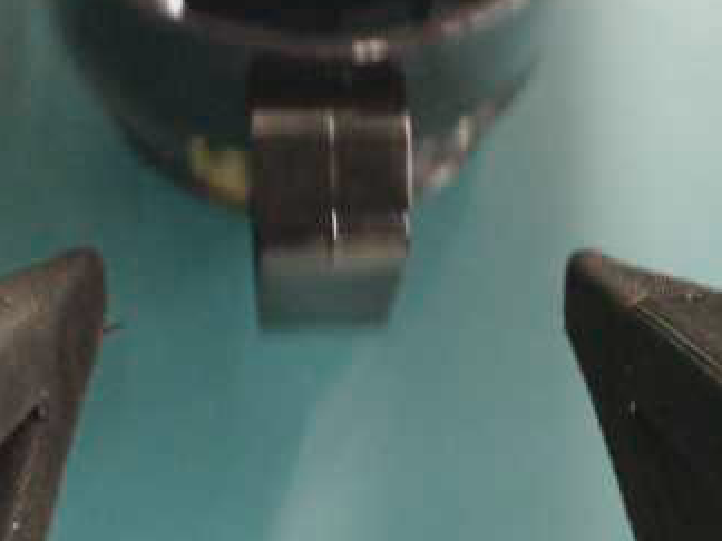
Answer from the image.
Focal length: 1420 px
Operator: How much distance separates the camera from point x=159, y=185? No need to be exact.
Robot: 210 mm
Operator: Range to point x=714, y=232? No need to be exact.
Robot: 213 mm
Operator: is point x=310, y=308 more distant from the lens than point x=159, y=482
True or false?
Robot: False
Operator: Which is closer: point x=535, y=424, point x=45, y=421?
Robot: Point x=45, y=421
